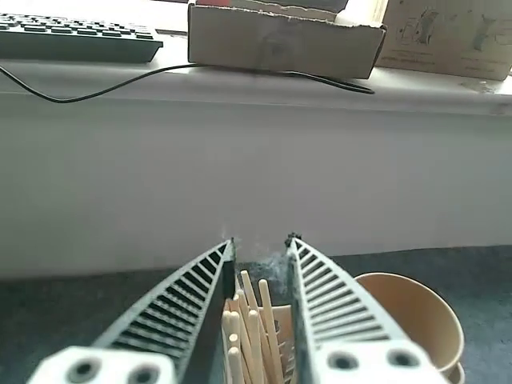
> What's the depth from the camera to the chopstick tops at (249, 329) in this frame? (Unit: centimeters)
Roughly 21.9 centimeters from the viewpoint.
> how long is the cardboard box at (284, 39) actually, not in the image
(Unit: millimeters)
Looks like 181 millimeters.
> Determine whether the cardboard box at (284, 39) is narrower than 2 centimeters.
No
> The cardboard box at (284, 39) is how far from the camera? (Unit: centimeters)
Somewhere near 33.2 centimeters.
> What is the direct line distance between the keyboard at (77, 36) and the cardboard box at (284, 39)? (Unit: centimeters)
My estimate is 17.9 centimeters.
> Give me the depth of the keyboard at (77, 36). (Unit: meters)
It's about 0.306 meters away.
